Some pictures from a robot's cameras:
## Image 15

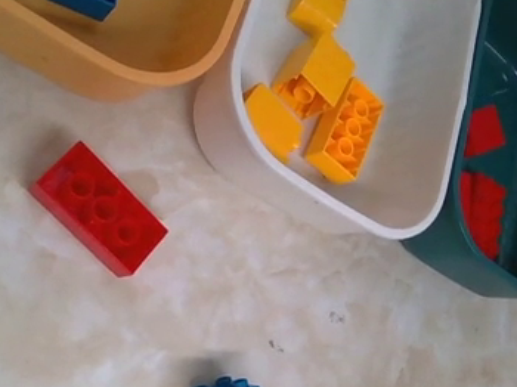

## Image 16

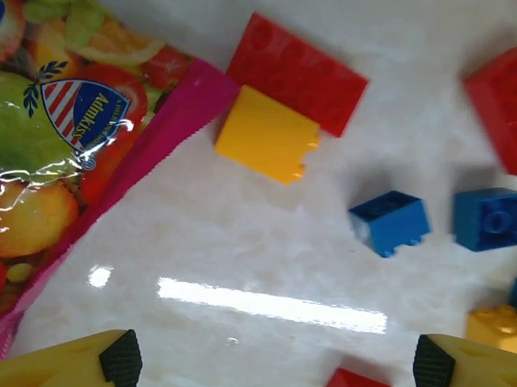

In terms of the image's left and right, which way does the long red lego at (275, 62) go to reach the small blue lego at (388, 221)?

right

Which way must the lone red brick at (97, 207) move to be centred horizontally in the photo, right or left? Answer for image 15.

right

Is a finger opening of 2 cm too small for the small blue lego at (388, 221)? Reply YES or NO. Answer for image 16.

YES

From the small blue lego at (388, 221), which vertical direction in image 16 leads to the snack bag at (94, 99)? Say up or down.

up

